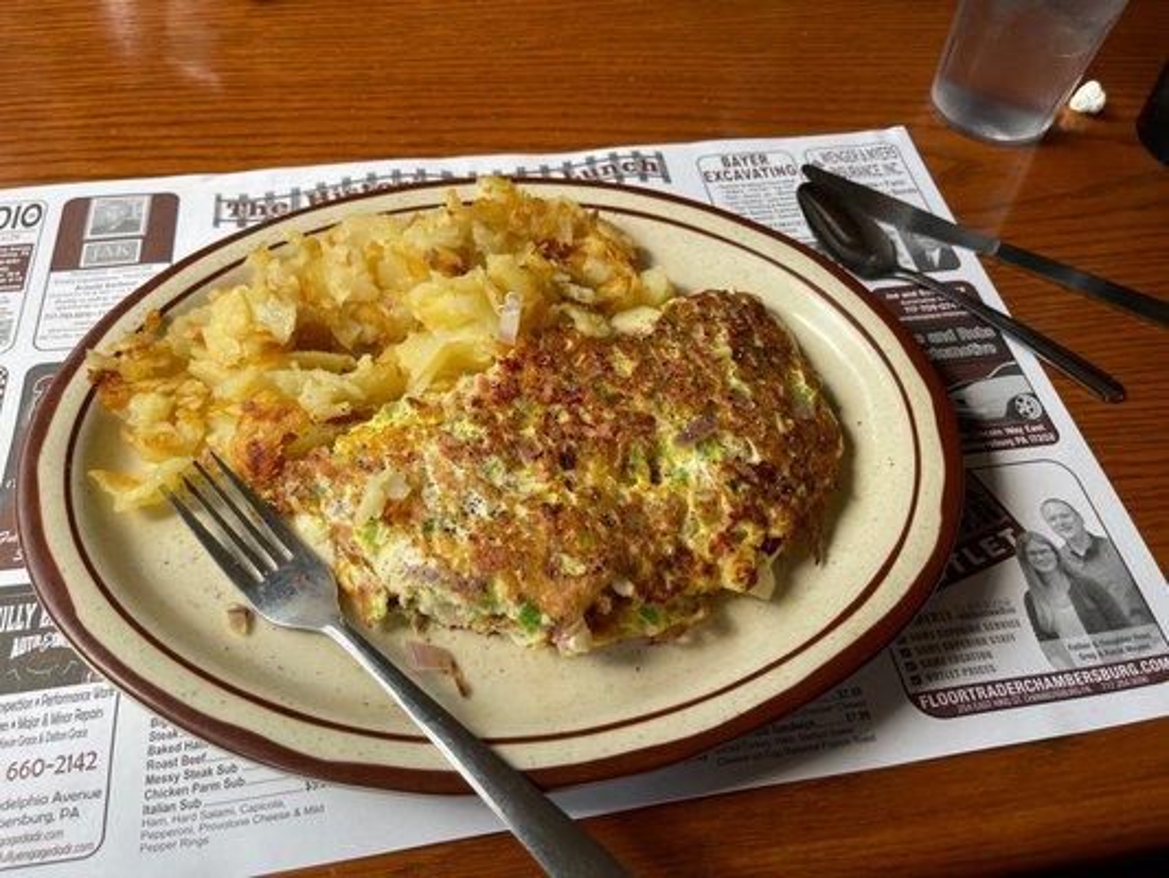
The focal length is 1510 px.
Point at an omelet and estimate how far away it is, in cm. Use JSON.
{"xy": [582, 481], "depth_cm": 48.1}
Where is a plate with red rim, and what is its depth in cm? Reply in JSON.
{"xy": [512, 688], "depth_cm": 46.4}
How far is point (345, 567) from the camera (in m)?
0.478
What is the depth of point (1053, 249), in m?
0.655
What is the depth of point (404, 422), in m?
0.499
